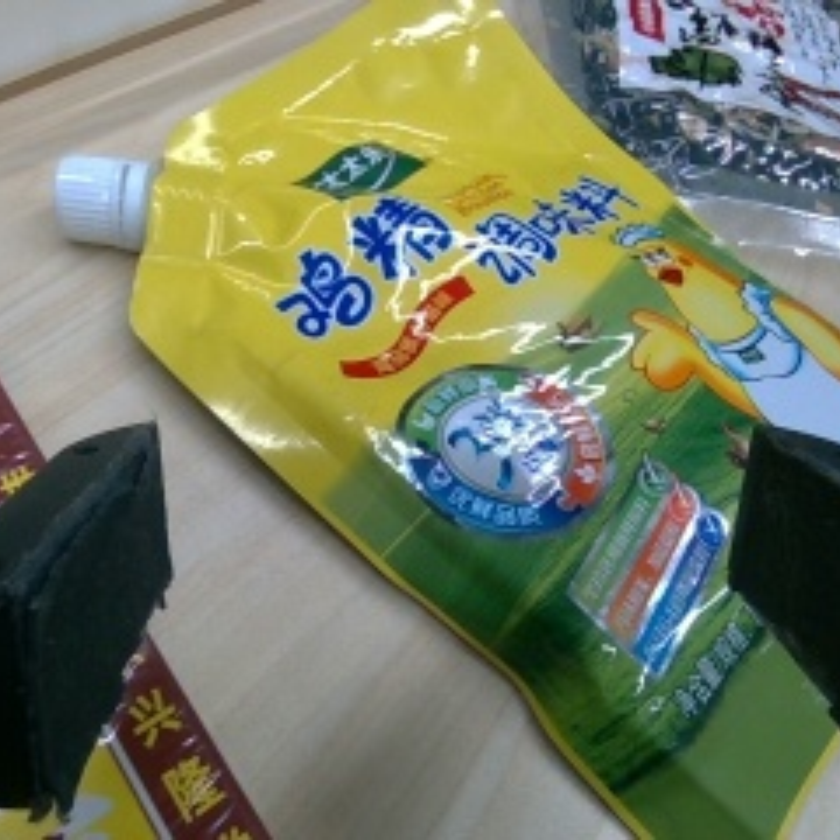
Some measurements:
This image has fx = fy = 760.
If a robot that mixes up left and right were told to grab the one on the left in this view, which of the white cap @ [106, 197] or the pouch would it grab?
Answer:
the pouch
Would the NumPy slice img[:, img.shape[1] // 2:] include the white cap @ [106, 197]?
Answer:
no
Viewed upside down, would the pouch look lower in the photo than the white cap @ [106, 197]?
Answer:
no
